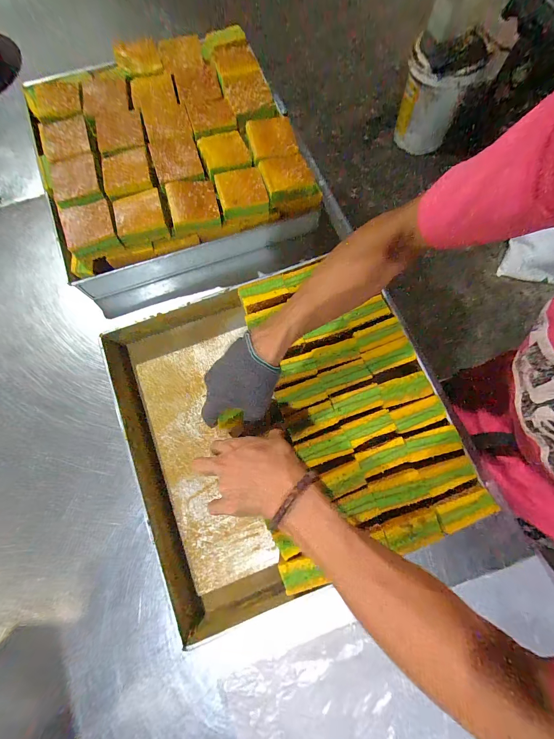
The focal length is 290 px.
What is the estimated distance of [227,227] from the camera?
0.481 m

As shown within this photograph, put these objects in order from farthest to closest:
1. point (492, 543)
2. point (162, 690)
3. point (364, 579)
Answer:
1. point (492, 543)
2. point (162, 690)
3. point (364, 579)

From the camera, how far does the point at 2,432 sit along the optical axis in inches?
20.09

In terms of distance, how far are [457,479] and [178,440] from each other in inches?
16.53

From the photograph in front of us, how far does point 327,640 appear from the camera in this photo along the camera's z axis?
0.409 metres

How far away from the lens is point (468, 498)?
15.35 inches

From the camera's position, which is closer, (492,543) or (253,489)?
(253,489)

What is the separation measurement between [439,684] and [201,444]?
1.230ft

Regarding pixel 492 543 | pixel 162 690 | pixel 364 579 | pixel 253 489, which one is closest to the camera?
pixel 364 579

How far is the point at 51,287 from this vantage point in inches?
20.48

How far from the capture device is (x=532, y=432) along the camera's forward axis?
32.4 cm

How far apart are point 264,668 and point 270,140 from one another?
0.804 meters

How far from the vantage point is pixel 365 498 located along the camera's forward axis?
0.389 m

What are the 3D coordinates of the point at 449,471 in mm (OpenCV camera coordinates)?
(241, 141, 401)

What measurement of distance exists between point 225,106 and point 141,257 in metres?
0.310

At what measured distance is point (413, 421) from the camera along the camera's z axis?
41.3 cm

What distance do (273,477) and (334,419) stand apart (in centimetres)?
15.8

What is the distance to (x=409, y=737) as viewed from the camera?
39.6cm

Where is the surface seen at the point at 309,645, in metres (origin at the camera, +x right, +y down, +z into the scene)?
(0.047, 0.392, 0.410)

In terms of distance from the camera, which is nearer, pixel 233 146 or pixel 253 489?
pixel 253 489

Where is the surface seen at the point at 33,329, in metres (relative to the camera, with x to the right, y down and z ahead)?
(-0.436, -0.072, 0.517)

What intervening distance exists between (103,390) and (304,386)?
34.0cm

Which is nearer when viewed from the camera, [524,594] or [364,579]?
[364,579]
